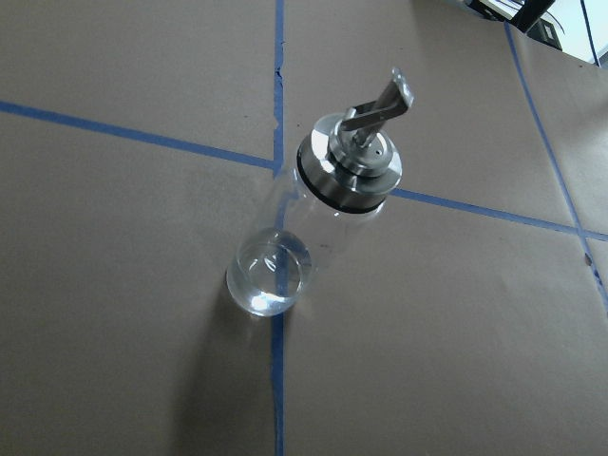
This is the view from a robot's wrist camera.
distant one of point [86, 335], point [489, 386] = point [489, 386]
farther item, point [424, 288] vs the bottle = point [424, 288]
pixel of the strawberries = strawberries not visible
